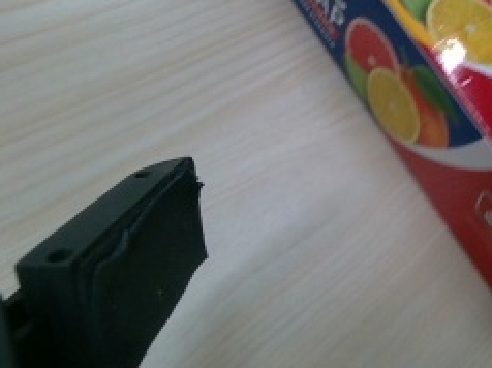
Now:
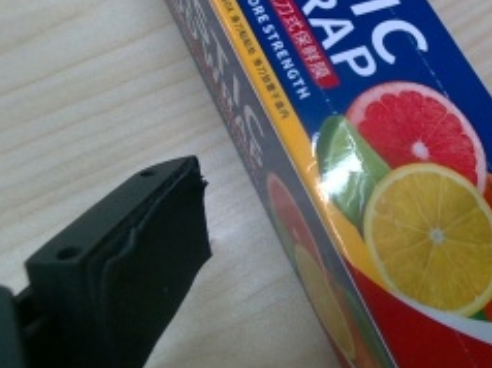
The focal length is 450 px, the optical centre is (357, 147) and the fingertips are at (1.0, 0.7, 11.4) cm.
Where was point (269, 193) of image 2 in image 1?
[347, 43]
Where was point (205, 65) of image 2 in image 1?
out of view
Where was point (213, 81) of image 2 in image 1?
out of view
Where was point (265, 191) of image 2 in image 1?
[345, 43]
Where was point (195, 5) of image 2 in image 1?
out of view
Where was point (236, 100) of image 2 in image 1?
out of view
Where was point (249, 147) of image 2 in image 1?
[329, 15]
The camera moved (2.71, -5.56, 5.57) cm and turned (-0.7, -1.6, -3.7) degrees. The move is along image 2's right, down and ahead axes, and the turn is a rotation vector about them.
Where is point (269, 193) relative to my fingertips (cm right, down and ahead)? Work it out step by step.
In image 1: (347, 43)
Lens distortion: small
Corrected for the turn = (347, 43) rotated by (0.7, 1.6, 3.7) degrees = (366, 37)
Shift in y = 37 - 193 = -156 px
Pixels from centre = 37 - 147 = -110 px
Depth = (focal length * move down - pixels from centre * move ahead) / shift = (450 * (-5.56) - (-110) * 5.57) / (-156) = (-2502 - (-612.7)) / (-156) = -1889.3 / (-156) = 12.1 cm
Right of the camera = (x - centre x) * depth / focal length = (269 - 357) * 12.1 / 450 = -2.4 cm
Down from the camera = (y - centre y) * depth / focal length = (193 - 147) * 12.1 / 450 = 1.2 cm
From the fingertips = (right, down, depth) - fingertips = (-2.4, 1.2, 12.1) - (1.0, 0.7, 11.4) = (-3.4, 0.5, 0.7) cm
Would the fingertips close on that exact spot? maybe
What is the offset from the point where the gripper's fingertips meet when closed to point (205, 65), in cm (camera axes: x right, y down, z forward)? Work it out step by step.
In image 1: out of view, so can't triangulate
Depth by eye: about 13.6 cm
Right of the camera = (x - centre x) * depth / focal length = (205 - 357) * 13.6 / 450 = -4.6 cm
Down from the camera = (y - centre y) * depth / focal length = (65 - 147) * 13.6 / 450 = -2.5 cm
From the fingertips = (right, down, depth) - fingertips = (-4.6, -2.5, 13.6) - (1.0, 0.7, 11.4) = (-5.6, -3.2, 2.2) cm
Would the fingertips close on that exact spot? no
